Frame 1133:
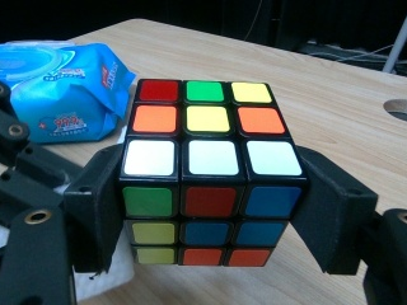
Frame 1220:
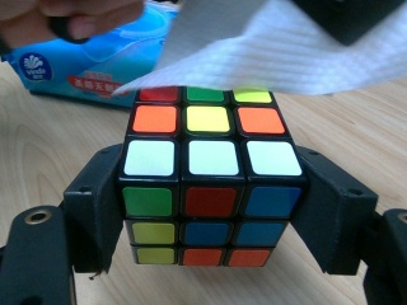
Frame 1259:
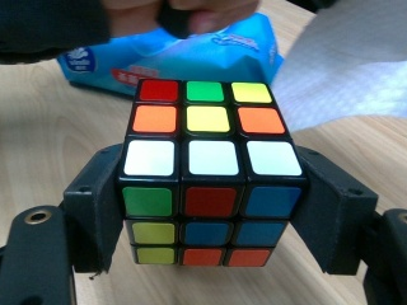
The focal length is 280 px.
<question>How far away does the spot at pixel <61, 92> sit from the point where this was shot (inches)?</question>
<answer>10 inches</answer>
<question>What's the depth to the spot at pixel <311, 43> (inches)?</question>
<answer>5 inches</answer>
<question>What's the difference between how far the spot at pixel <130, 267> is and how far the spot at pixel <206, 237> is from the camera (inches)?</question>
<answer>2 inches</answer>
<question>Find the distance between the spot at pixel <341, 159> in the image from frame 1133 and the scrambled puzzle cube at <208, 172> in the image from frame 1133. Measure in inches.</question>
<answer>9 inches</answer>
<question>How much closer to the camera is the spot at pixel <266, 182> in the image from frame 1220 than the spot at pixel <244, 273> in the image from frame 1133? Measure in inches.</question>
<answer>4 inches</answer>
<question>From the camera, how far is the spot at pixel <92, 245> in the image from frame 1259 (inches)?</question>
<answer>3 inches</answer>
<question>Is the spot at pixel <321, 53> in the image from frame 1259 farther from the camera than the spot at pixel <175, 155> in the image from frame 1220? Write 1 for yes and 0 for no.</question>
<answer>1</answer>
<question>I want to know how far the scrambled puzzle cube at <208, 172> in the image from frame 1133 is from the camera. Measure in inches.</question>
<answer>3 inches</answer>
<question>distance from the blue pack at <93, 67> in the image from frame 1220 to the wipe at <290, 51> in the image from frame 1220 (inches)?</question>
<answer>7 inches</answer>
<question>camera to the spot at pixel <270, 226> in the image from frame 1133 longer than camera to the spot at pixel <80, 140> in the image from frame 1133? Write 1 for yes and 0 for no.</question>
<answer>0</answer>
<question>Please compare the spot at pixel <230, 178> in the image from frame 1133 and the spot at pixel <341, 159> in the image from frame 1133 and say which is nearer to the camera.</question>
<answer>the spot at pixel <230, 178> in the image from frame 1133</answer>
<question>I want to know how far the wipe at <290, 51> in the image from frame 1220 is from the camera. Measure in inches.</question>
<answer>4 inches</answer>
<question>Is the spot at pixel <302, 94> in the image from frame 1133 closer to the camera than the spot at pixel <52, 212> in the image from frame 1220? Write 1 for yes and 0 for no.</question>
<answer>0</answer>
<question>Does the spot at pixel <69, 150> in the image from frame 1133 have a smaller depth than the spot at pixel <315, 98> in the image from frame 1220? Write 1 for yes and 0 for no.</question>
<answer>1</answer>
